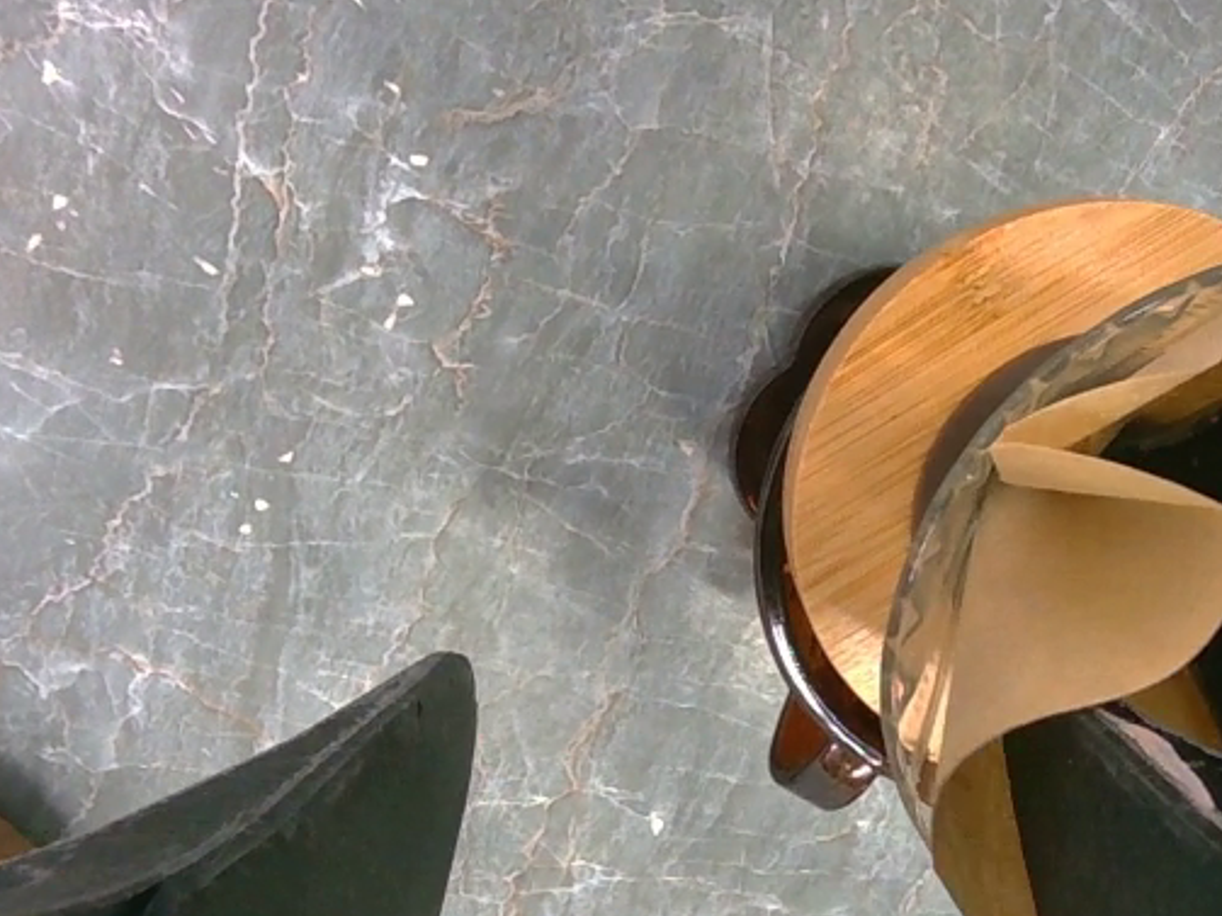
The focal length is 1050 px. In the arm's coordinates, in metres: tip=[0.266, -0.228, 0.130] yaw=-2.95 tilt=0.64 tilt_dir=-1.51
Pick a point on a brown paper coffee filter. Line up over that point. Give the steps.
Brown paper coffee filter: pixel (1106, 564)
Going straight down, the gripper lands at: (690, 497)
Error right in the image ~ 0.038 m
Error up in the image ~ 0.024 m (as if seen from straight overhead; perspective puts the point's pixel below the landing spot)
Image right, in the arm's axes = (cos(yaw), sin(yaw)) = (cos(-2.95), sin(-2.95)) = (-0.982, -0.190)
Image up, in the arm's axes = (-sin(yaw), cos(yaw)) = (0.190, -0.982)
Move = error right * image right + error up * image up = 0.038 * (-0.982, -0.190) + 0.024 * (0.190, -0.982) = (-0.033, -0.031) m
Goal = tip + move = (0.266, -0.228) + (-0.033, -0.031) = (0.233, -0.259) m
Distance to move = sqrt((-0.033)**2 + (-0.031)**2) = 0.045 m
Lined up already (within 0.02 m)? 0.045 >= 0.02, so no
